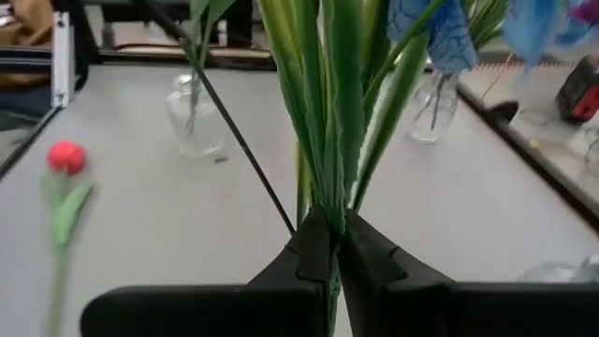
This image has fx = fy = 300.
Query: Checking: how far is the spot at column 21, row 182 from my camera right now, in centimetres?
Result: Close to 35 centimetres.
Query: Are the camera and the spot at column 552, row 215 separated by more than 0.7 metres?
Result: no
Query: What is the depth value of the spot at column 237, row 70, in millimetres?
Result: It's 593 millimetres away.
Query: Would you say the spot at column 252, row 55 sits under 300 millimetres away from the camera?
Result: no
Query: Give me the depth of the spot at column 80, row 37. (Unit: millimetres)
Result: That's 507 millimetres.
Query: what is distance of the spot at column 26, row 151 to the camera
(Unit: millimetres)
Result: I'd estimate 386 millimetres.
